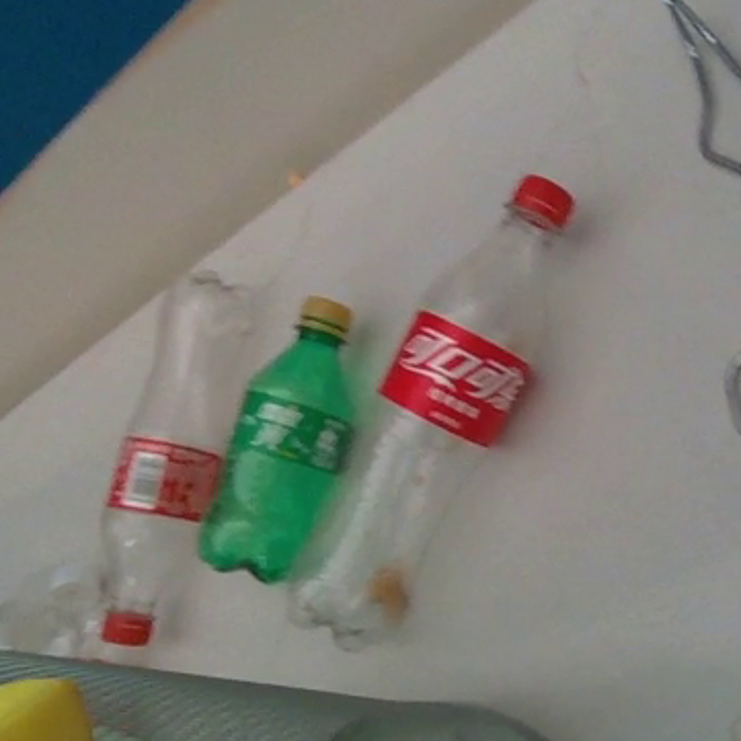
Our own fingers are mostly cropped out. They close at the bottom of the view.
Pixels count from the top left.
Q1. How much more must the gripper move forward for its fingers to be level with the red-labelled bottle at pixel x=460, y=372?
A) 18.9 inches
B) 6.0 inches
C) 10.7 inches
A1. C

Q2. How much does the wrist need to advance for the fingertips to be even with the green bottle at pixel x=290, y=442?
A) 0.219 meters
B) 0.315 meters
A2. B

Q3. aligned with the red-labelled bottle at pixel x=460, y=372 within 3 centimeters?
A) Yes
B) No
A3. B

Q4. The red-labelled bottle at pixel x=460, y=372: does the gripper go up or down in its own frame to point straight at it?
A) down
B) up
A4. A

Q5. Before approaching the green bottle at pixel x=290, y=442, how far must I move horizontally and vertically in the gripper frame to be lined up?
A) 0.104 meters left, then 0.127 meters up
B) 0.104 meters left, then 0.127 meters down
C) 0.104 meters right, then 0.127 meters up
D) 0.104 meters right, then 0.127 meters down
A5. B

